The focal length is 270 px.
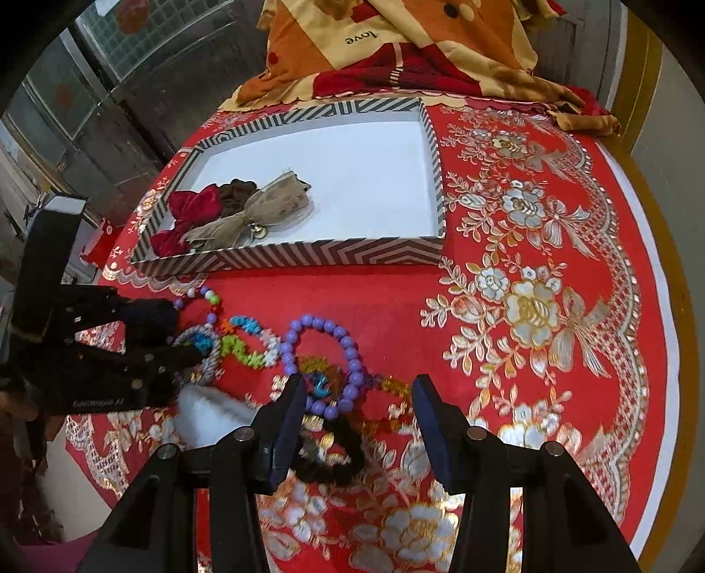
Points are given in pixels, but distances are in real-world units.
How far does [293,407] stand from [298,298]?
0.130 meters

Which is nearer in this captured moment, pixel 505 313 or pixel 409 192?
pixel 505 313

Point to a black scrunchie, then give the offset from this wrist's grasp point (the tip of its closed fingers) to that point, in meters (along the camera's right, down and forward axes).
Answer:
(330,458), offset (-0.018, 0.060, 0.033)

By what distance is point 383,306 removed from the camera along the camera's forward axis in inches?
7.69

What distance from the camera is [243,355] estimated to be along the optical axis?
0.191 meters

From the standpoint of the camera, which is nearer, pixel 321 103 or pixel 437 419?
pixel 437 419

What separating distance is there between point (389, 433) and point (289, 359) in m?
0.084

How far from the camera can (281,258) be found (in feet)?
0.675

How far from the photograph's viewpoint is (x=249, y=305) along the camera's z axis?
216mm

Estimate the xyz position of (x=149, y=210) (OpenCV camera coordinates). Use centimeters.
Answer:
(-33.3, -16.5, 32.4)

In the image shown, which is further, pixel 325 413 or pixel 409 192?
pixel 409 192

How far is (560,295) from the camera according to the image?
6.71 inches

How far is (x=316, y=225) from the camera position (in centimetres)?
23.2

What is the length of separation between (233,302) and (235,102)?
0.502 m

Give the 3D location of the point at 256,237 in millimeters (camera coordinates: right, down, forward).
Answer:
(-93, -71, 237)

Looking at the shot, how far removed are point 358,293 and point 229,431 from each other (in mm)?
132

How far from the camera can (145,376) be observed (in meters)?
0.130

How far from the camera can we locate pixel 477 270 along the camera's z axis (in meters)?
0.192
